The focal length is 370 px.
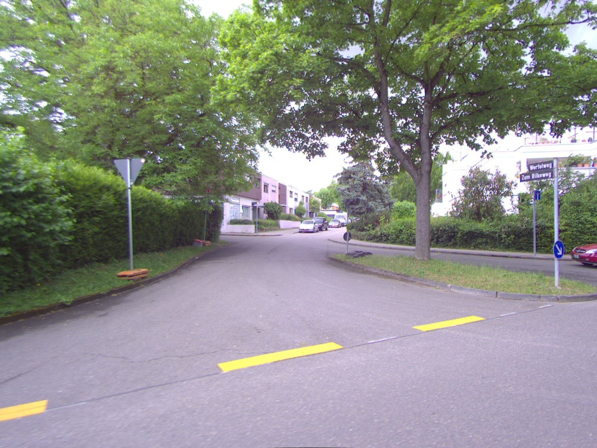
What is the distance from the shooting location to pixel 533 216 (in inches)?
739

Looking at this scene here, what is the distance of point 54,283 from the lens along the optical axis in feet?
24.6

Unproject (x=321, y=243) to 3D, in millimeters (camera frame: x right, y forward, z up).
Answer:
(1423, 22436, -1154)

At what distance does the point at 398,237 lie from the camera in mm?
22777

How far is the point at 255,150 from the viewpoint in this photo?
2382 cm

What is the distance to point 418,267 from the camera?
10.3m

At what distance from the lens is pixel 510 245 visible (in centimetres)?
1870

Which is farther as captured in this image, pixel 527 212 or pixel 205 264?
pixel 527 212

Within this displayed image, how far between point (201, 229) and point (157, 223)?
22.5 ft

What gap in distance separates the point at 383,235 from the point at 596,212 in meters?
11.1

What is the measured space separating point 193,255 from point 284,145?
6313 millimetres

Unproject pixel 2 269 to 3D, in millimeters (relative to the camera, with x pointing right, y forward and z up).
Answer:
(-5091, 6542, -754)

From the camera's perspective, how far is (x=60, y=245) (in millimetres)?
8347

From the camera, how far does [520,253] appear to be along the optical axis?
54.6 ft

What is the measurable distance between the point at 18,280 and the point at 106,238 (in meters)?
3.37

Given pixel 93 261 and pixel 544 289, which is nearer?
pixel 544 289

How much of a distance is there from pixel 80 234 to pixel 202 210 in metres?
12.2

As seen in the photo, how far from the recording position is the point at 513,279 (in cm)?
852

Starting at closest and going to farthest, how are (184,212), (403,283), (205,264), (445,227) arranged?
1. (403,283)
2. (205,264)
3. (184,212)
4. (445,227)

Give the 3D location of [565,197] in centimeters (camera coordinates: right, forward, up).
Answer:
(1336, 1786, 129)

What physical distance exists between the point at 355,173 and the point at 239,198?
54.6 ft

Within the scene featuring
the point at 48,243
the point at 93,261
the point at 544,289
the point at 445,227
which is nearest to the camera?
the point at 48,243

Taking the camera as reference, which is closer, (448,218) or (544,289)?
(544,289)
